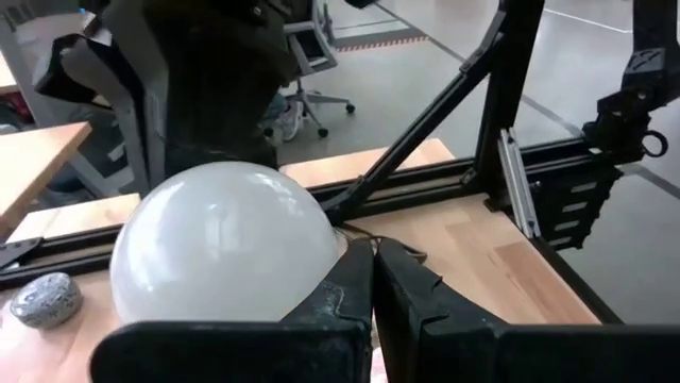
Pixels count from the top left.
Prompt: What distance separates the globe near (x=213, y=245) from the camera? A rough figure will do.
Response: about 4 inches

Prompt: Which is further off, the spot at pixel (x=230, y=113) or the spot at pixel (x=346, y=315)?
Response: the spot at pixel (x=230, y=113)

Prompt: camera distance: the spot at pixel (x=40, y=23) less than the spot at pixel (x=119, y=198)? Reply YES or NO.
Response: NO

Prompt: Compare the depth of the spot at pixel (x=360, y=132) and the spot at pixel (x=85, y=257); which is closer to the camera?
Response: the spot at pixel (x=85, y=257)

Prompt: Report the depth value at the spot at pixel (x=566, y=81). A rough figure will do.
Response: about 100 inches

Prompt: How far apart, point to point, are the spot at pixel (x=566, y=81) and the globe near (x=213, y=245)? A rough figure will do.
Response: about 122 inches

